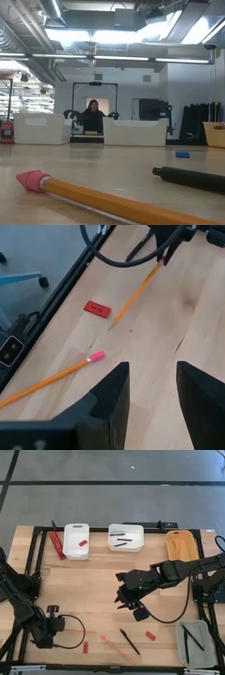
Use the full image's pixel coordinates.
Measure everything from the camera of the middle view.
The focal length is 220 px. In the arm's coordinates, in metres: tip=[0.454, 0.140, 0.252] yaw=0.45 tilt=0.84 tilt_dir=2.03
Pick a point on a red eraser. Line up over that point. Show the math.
Red eraser: at (97, 309)
Spot straight below the gripper: (142, 426)
Gap right in the picture ≈ -0.083 m
Gap up in the picture ≈ 0.201 m
Picture right, in the arm's axes = (cos(yaw), sin(yaw)) = (cos(0.45), sin(0.45)) = (0.900, 0.435)
Picture up, in the arm's axes = (-sin(yaw), cos(yaw)) = (-0.435, 0.900)
Move = gap right × picture right + gap up × picture up = -0.083 × (0.900, 0.435) + 0.201 × (-0.435, 0.900) = (-0.162, 0.145) m
Target = tip + move = (0.454, 0.140) + (-0.162, 0.145) = (0.292, 0.285) m
Distance to move = √((-0.162)² + 0.145²) = 0.217 m
Lined up before the move (within 0.02 m)? 0.217 ≥ 0.02, so no
